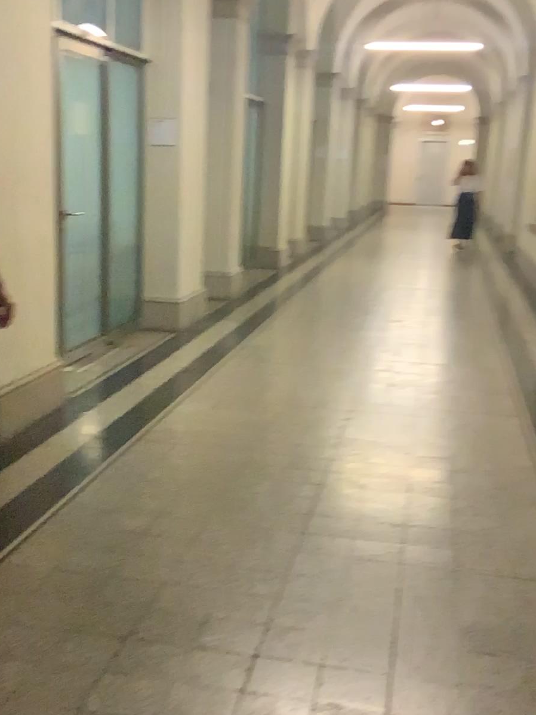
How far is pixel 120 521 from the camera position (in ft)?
12.5

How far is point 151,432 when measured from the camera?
4925 millimetres

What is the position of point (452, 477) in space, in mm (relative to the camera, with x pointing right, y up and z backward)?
(866, -565, -4485)

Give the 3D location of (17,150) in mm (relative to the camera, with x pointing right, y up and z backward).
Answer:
(-1232, 1017, -4682)

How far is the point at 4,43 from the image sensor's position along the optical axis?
454cm

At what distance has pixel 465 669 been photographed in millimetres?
2785

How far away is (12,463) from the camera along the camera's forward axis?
14.2 feet

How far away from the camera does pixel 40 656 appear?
2739 millimetres

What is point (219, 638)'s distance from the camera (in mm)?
2900

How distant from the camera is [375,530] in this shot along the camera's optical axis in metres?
3.81

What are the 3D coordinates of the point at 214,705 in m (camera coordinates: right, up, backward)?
(-0.14, -0.94, -2.53)

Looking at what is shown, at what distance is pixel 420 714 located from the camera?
254 cm

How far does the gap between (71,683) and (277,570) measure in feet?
3.27
